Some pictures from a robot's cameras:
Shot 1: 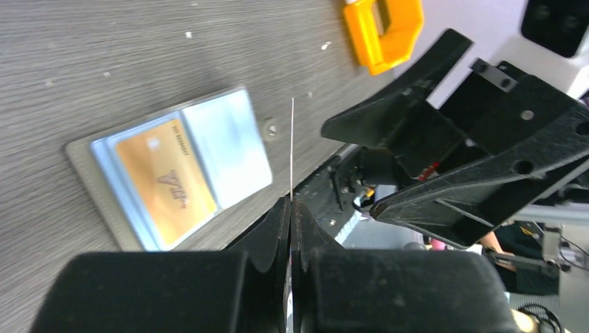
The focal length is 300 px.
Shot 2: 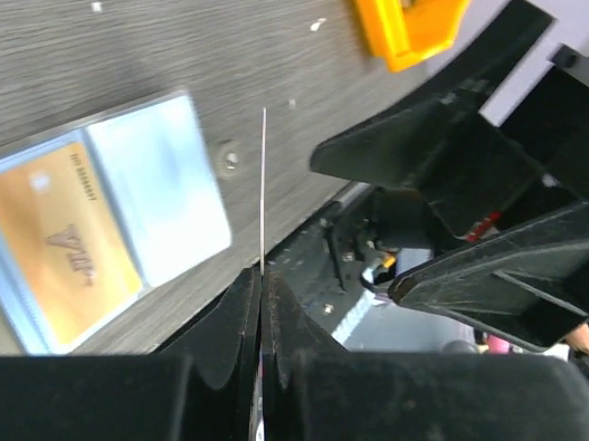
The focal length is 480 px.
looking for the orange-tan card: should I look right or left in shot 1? left
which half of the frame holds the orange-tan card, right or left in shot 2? left
